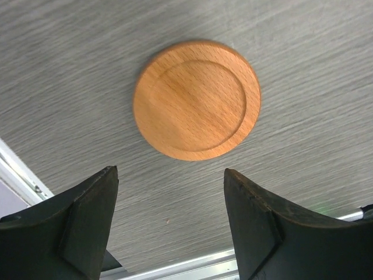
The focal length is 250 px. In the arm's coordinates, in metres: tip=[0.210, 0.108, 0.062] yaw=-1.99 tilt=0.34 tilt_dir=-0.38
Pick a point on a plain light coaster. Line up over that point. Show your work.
Plain light coaster: at (197, 99)
Where the gripper would land: (171, 134)
Error right in the image ≈ 0.018 m
Error up in the image ≈ 0.028 m
Image right, in the arm's axes = (cos(yaw), sin(yaw)) = (cos(-1.99), sin(-1.99)) = (-0.407, -0.913)
Image up, in the arm's axes = (-sin(yaw), cos(yaw)) = (0.913, -0.407)
Move = error right × image right + error up × image up = 0.018 × (-0.407, -0.913) + 0.028 × (0.913, -0.407) = (0.018, -0.028) m
Target = tip + move = (0.210, 0.108) + (0.018, -0.028) = (0.228, 0.080) m
Distance to move = √(0.018² + (-0.028)²) = 0.033 m
Lined up to begin with (within 0.02 m)? 0.033 ≥ 0.02, so no
